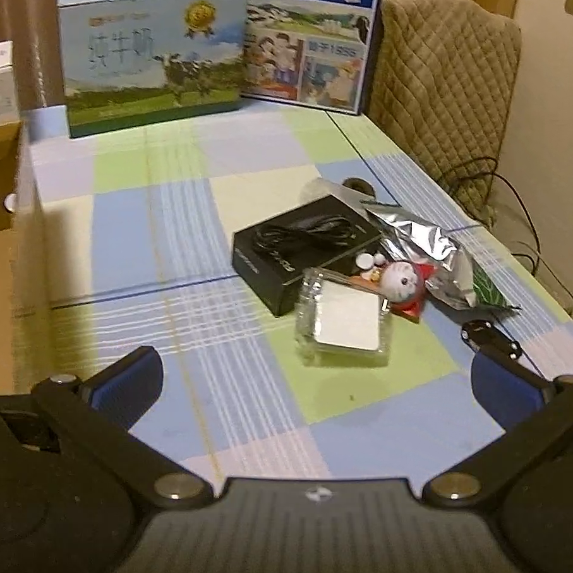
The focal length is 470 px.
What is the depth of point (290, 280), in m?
0.40
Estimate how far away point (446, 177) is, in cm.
107.7
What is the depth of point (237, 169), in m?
0.61
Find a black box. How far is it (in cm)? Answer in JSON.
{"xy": [272, 276], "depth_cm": 41.0}
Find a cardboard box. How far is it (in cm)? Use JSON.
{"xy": [149, 50], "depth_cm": 59.9}
